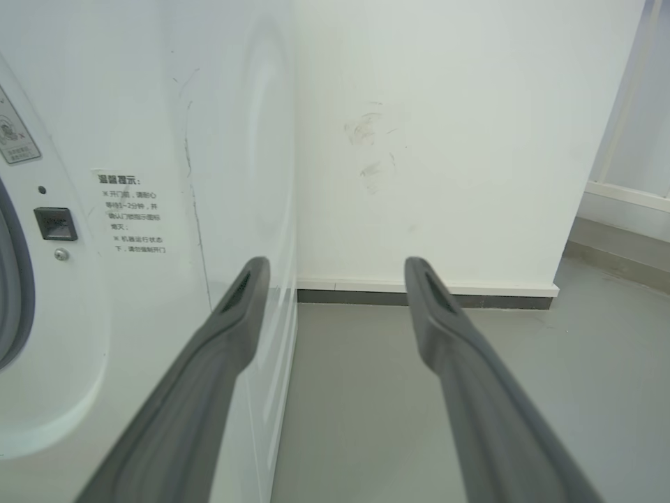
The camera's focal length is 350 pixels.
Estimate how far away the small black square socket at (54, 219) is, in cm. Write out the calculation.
Actual span ≈ 2.3 cm
Endpoints: (51, 207), (61, 240)
Span in the image = √((61 − 51)² + (240 − 207)²) = 34 px
Depth = focal length × actual span / span in the image = 350 × 2.3 / 34 = 23.7 cm
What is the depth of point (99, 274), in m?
0.213
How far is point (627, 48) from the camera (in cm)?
68.5
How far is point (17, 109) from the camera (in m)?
0.188
